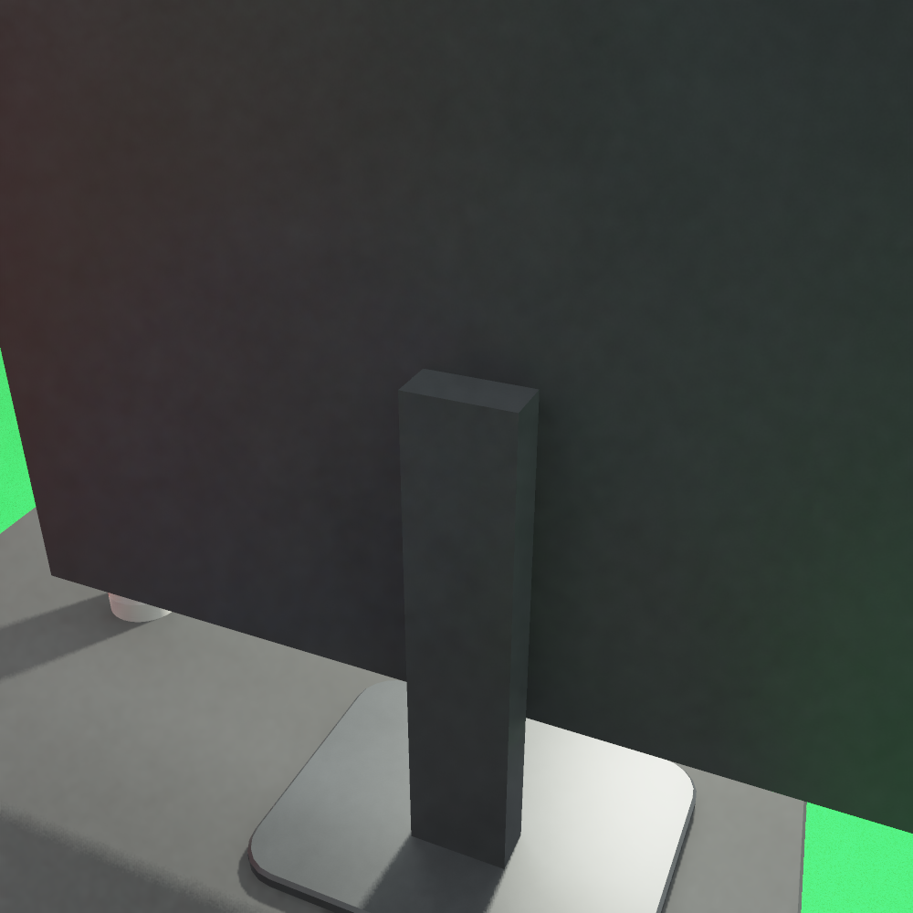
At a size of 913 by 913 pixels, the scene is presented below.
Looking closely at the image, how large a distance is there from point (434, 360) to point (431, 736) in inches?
7.80

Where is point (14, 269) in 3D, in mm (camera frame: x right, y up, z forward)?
(-231, 97, 545)

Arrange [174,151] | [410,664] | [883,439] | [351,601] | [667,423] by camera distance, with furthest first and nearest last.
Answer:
[351,601], [410,664], [174,151], [667,423], [883,439]

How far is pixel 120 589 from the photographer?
0.627 meters

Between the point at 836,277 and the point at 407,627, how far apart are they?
254 mm

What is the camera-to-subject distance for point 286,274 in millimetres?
476

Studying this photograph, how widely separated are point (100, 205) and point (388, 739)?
1.146ft

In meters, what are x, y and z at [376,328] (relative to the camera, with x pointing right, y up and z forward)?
(-0.036, 0.058, 0.469)

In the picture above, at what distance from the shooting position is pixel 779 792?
1.614ft

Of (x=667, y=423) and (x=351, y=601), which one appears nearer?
(x=667, y=423)

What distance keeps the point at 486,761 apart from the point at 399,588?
0.097 metres

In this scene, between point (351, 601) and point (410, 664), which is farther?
point (351, 601)

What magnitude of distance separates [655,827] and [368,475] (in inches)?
10.22

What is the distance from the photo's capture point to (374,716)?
659 millimetres

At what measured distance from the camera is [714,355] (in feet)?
1.346

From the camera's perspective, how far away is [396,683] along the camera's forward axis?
686 millimetres

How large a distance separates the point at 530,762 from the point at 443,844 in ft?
0.266

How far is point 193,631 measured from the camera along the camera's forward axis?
2.461ft

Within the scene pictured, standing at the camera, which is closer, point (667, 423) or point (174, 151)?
point (667, 423)

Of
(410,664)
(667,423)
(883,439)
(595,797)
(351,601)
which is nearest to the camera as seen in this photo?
(883,439)

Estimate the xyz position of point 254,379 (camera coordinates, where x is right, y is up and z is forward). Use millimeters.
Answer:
(-99, 38, 512)

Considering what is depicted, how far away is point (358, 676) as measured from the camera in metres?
0.707

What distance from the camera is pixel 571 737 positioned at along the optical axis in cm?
64.3
